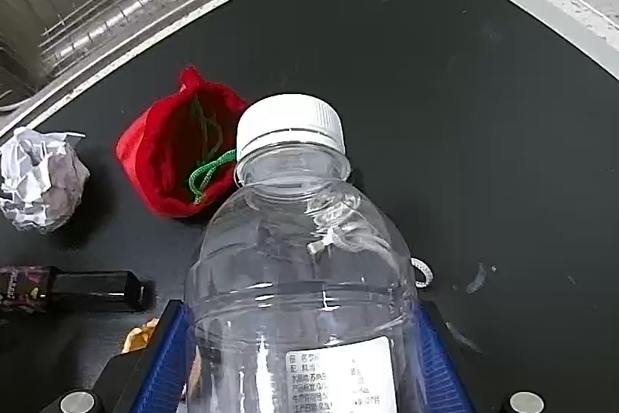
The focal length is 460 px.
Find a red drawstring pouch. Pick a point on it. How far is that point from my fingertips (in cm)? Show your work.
Where the fingertips would meet: pixel (306, 327), depth ~ 12.9 cm
Red drawstring pouch: pixel (179, 149), depth ~ 19.9 cm
Ahead = object depth - fingertip depth = 19.9 - 12.9 = 7.0 cm
Right of the fingertips ~ -5.6 cm
Down from the fingertips ~ -5.9 cm
Distance = sqrt(ahead**2 + right**2 + down**2) = sqrt(7.0**2 + (-5.6)**2 + (-5.9)**2) = 10.7 cm
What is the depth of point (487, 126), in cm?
22.7
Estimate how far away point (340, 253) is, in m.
0.108
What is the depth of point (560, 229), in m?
0.193
